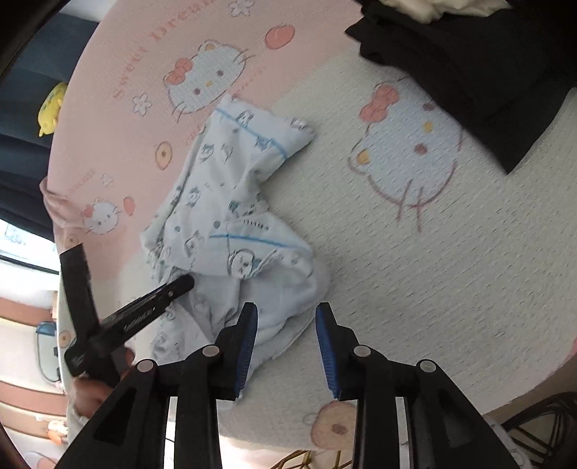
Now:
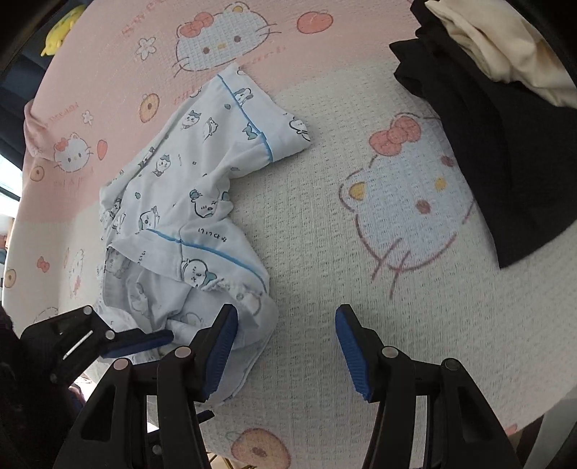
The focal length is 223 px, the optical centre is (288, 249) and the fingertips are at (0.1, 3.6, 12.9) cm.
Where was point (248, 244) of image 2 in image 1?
[289, 228]
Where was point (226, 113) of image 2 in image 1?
[235, 137]
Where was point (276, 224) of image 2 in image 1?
[306, 207]
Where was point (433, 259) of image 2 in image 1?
[444, 187]
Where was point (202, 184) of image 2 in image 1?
[236, 194]
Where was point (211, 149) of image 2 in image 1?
[233, 169]
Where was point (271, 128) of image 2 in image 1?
[277, 135]
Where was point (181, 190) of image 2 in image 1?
[217, 210]
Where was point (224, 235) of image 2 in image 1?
[267, 223]
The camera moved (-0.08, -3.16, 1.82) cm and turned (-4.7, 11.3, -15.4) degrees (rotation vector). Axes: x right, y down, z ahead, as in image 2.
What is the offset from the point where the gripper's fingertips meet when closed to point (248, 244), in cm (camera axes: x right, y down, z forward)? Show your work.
In image 1: (289, 228)
Lens distortion: small
With the camera's turn undone = (289, 228) rotated by (4.7, -11.3, 15.4) degrees = (253, 204)
Parallax in y = 204 - 244 = -40 px
Pixels from centre = 204 - 249 = -45 px
Depth = (focal length × move down - pixels from centre × move ahead) / parallax = (223 × (-3.16) - (-45) × 1.82) / (-40) = (-704.68 - (-81.9)) / (-40) = -622.78 / (-40) = 15.6 cm
Right of the camera = (x - centre x) × depth / focal length = (248 - 288) × 15.6 / 223 = -2.8 cm
Down from the camera = (y - centre y) × depth / focal length = (244 - 249) × 15.6 / 223 = -0.3 cm
From the fingertips = (right, down, depth) - fingertips = (-2.8, -0.3, 15.6) - (0.1, 3.6, 12.9) = (-2.9, -3.9, 2.7) cm
Would the fingertips close on that exact spot? no
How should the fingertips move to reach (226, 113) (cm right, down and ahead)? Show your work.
In image 1: (235, 137)
Lens distortion: too large to triangulate
Depth by eye ≈ 21.3 cm
Right of the camera ≈ -7.1 cm
Down from the camera ≈ -15.5 cm
From the fingertips = (right, down, depth) - fingertips = (-7.1, -15.5, 21.3) - (0.1, 3.6, 12.9) = (-7.2, -19.1, 8.4) cm
Would the fingertips close on that exact spot? no
